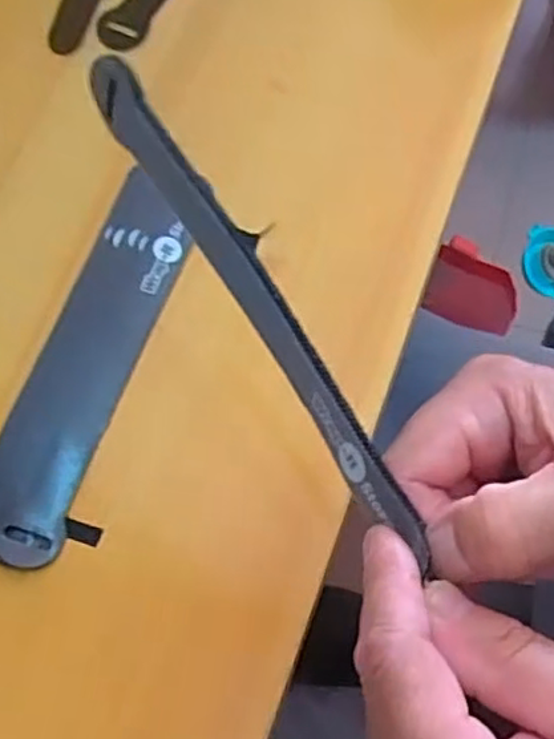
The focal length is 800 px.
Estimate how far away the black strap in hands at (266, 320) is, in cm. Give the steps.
Endpoints: (95, 58), (429, 557)
Physical size ~ 19.0 cm
Size in pixels = sqrt((429 - 95)**2 + (557 - 58)**2) = 600 px
Distance = focal length * physical size / size in pixels = 800 * 19.0 / 600 = 25.3 cm
